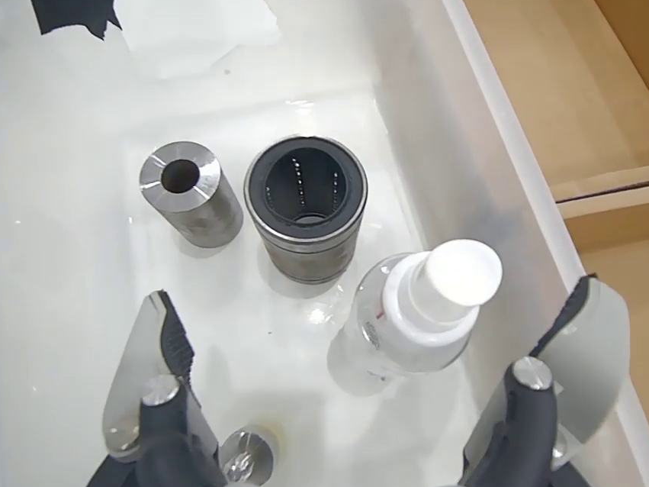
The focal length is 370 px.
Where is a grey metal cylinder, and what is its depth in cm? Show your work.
Location: (182, 179)
Edge pixels: (154, 151), (237, 234)
Span in the image = √((237 - 154)² + (234 - 151)²) = 117 px
Actual span ≈ 5.8 cm
Distance = focal length · actual span / span in the image = 370 · 5.8 / 117 = 18.3 cm
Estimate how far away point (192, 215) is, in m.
0.17
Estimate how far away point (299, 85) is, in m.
0.23
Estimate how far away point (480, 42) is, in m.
0.14
